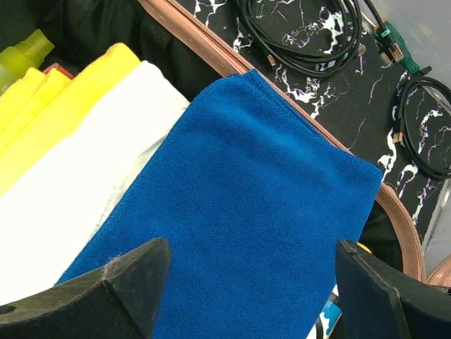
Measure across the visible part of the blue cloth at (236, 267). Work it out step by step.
Actual size ≈ 14.6 cm
Edges: (130, 188), (312, 324)
Apparent size = √((312 - 130)² + (324 - 188)²) = 227 px
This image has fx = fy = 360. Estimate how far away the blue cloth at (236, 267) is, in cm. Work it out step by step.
Distance = focal length × actual size / apparent size = 360 × 14.6 / 227 = 23.2 cm
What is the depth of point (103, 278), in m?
0.097
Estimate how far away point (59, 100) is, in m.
0.220
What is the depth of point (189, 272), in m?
0.223
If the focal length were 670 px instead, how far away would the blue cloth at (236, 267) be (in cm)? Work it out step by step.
Distance = focal length × actual size / apparent size = 670 × 14.6 / 227 = 43.1 cm
